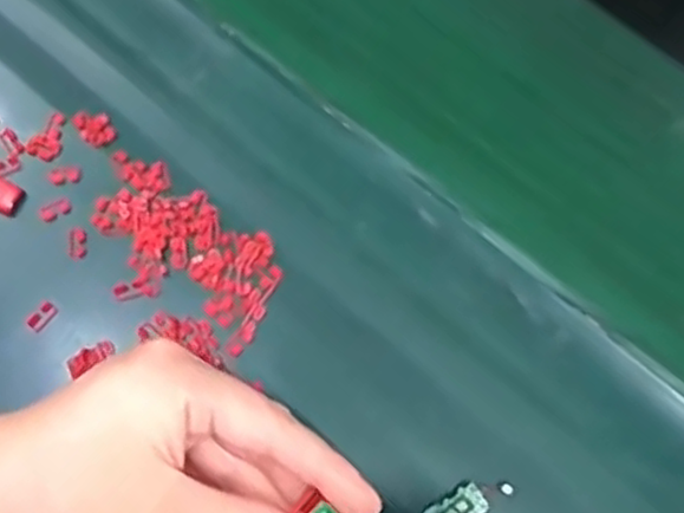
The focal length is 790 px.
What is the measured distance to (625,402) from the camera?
0.396 m

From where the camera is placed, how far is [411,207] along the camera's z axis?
1.338 feet

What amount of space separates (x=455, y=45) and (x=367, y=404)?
224 mm

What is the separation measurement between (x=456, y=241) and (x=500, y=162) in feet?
0.214

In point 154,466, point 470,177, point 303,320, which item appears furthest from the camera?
point 470,177

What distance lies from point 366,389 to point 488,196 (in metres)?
0.128

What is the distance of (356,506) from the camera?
26.9cm

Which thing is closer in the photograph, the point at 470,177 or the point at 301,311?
the point at 301,311

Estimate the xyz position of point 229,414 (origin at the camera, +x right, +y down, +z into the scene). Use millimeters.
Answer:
(-37, 50, 256)

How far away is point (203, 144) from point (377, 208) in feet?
0.309

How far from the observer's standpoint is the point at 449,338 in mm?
387

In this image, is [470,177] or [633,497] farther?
[470,177]

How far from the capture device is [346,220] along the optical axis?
0.396m

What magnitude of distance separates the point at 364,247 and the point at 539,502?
0.136 metres

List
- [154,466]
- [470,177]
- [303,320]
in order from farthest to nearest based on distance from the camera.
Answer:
[470,177] > [303,320] > [154,466]

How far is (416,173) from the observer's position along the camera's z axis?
0.424m

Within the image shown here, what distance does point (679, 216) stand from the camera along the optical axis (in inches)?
17.32

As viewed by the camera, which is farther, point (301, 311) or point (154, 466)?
point (301, 311)

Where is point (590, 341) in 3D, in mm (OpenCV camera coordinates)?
(117, 39, 404)

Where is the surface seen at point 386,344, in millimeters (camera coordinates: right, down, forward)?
(20, 40, 384)

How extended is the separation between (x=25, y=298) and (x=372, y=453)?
18.0cm

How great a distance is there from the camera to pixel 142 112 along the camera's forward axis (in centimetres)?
39.5

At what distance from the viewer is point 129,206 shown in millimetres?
382
